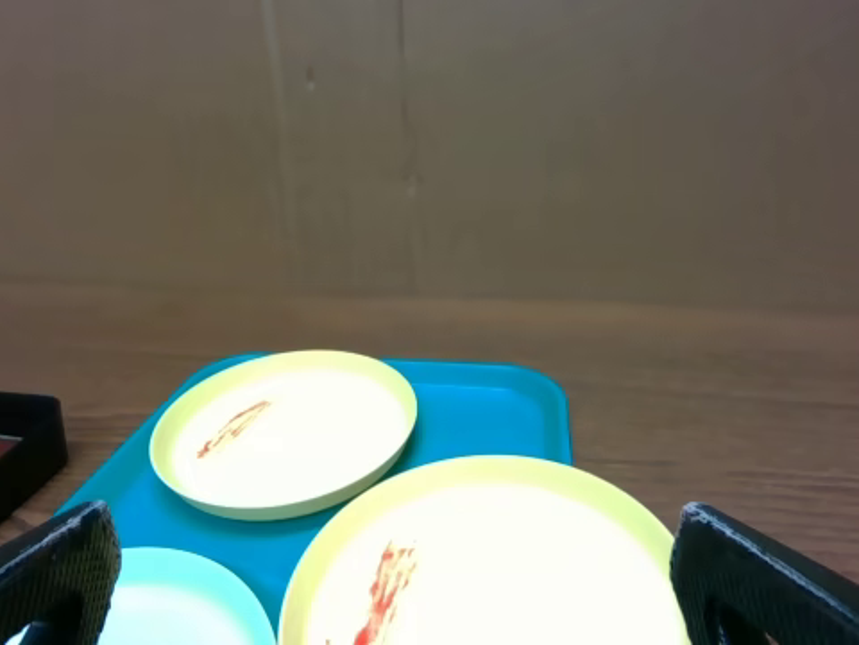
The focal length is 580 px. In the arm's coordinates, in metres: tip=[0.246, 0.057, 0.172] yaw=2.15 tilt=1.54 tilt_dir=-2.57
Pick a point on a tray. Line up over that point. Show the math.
Tray: at (491, 405)
Going straight down, the gripper lands: below the image
Offset right in the image: about 0.062 m
Offset up in the image: about 0.299 m
Image right, in the arm's axes = (cos(yaw), sin(yaw)) = (cos(2.15), sin(2.15)) = (-0.547, 0.837)
Image up, in the arm's axes = (-sin(yaw), cos(yaw)) = (-0.837, -0.547)
Move = offset right * image right + offset up * image up = 0.062 * (-0.547, 0.837) + 0.299 * (-0.837, -0.547) = (-0.284, -0.112) m
Target = tip + move = (0.246, 0.057) + (-0.284, -0.112) = (-0.038, -0.055) m
Length of the move = sqrt((-0.284)^2 + (-0.112)^2) = 0.305 m
Lined up already (within 0.02 m)? 0.305 >= 0.02, so no
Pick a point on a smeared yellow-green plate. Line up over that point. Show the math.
Smeared yellow-green plate: at (280, 438)
Going straight down, the gripper lands: below the image
Offset right in the image: about -0.096 m
Offset up in the image: about 0.270 m
Image right, in the arm's axes = (cos(yaw), sin(yaw)) = (cos(2.15), sin(2.15)) = (-0.547, 0.837)
Image up, in the arm's axes = (-sin(yaw), cos(yaw)) = (-0.837, -0.547)
Move = offset right * image right + offset up * image up = -0.096 * (-0.547, 0.837) + 0.270 * (-0.837, -0.547) = (-0.173, -0.228) m
Target = tip + move = (0.246, 0.057) + (-0.173, -0.228) = (0.073, -0.171) m
Length of the move = sqrt((-0.173)^2 + (-0.228)^2) = 0.286 m
Lined up already (within 0.02 m)? 0.286 >= 0.02, so no
